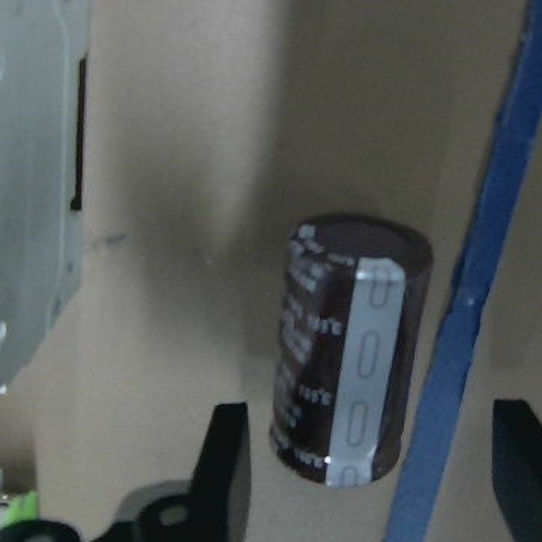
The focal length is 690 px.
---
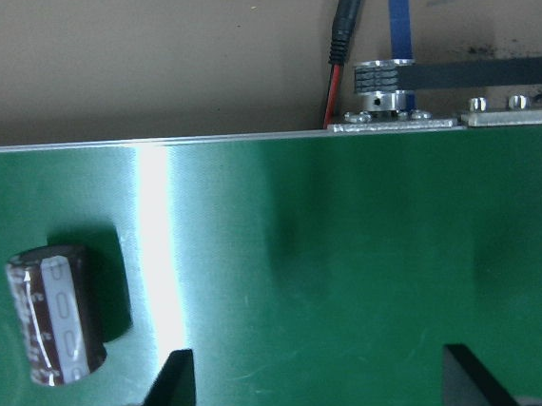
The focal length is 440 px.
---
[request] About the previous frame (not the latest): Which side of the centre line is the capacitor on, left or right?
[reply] right
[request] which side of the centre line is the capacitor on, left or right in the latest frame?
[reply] left
